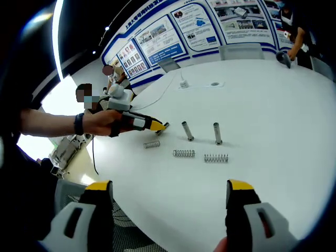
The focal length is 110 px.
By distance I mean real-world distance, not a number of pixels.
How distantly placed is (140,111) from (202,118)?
1.225 ft

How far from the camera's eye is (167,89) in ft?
2.191

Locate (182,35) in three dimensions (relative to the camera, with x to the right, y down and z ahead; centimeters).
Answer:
(25.3, -187.2, 159.2)

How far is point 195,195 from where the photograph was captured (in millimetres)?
175

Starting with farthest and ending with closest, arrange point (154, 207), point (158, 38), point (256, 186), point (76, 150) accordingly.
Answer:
point (76, 150) > point (158, 38) > point (154, 207) > point (256, 186)

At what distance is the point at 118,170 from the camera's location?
1.032 ft

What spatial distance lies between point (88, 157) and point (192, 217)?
302.3cm

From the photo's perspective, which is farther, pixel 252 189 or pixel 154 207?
pixel 154 207

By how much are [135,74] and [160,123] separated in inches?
136.96

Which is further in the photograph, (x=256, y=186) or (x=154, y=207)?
(x=154, y=207)

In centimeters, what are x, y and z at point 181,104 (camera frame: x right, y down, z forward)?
(4.4, -10.5, 44.7)

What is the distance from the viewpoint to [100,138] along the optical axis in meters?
0.597

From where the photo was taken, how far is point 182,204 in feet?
0.560

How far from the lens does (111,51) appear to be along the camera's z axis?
9.064 ft

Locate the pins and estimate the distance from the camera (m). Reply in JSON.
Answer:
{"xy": [186, 131], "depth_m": 0.265}

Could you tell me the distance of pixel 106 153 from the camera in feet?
1.388

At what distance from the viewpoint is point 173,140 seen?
0.311 m

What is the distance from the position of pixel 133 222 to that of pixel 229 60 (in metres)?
1.149
